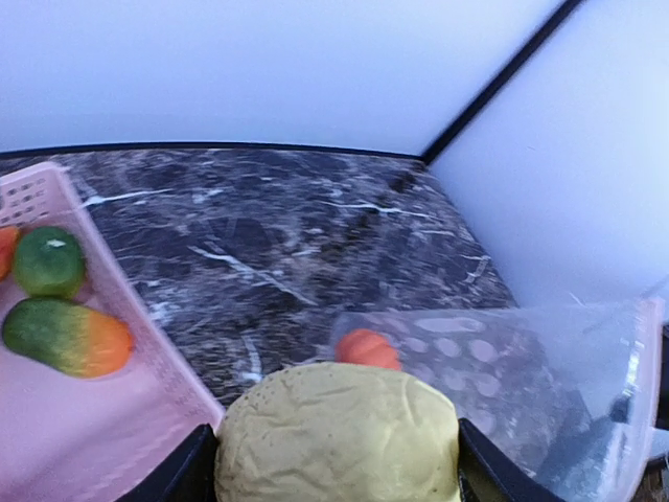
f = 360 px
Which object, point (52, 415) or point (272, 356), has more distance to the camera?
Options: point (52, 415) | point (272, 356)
point (272, 356)
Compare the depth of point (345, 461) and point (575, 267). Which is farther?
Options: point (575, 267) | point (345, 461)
point (575, 267)
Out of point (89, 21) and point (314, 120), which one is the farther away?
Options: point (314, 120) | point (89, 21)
point (314, 120)
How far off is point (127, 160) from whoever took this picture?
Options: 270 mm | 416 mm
416 mm
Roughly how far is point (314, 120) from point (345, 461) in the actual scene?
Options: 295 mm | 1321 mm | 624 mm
624 mm
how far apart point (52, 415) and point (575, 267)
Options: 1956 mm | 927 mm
927 mm
